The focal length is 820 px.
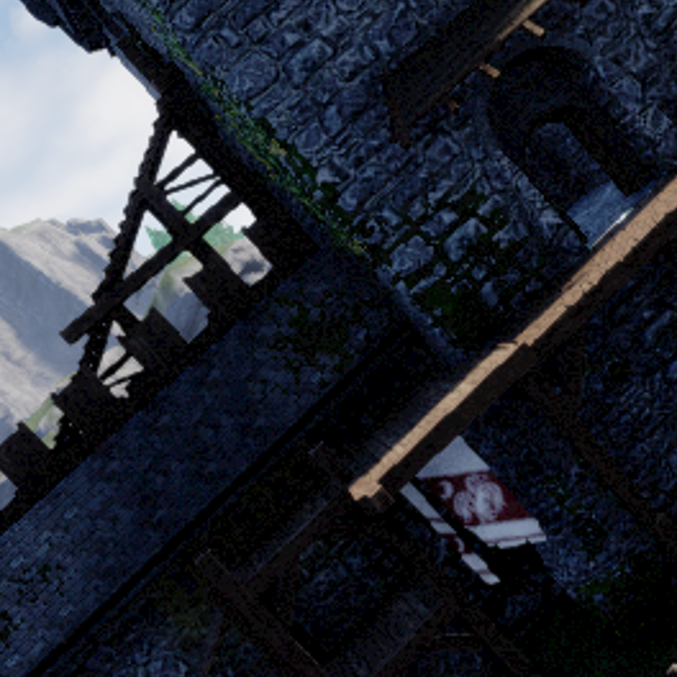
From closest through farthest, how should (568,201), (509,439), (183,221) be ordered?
(509,439) → (183,221) → (568,201)

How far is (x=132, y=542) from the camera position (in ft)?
59.6

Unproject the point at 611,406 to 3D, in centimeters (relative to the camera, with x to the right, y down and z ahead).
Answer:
(580, 149, 1716)

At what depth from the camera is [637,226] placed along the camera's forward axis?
16238 millimetres

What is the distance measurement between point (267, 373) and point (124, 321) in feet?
12.9

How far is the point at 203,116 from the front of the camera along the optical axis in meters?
21.4

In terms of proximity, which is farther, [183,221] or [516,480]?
[183,221]

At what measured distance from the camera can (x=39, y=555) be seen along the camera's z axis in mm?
17842

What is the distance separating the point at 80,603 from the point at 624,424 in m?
12.4

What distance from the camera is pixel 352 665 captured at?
17210 mm

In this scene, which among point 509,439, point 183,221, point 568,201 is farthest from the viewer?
point 568,201

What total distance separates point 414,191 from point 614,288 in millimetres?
4877

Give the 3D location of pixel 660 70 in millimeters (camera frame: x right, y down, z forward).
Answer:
(7134, -5862, 18279)

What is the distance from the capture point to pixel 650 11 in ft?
59.5

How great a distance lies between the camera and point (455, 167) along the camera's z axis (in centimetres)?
1776

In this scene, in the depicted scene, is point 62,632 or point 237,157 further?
point 237,157

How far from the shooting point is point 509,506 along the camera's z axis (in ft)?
49.1

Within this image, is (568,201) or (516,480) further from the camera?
(568,201)

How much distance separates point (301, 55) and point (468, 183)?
441cm

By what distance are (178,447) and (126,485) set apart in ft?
4.57

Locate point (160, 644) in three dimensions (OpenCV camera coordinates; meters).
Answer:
(-4.06, 7.06, 18.53)

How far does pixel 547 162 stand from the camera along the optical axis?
26225 mm

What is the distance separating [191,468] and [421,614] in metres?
6.06
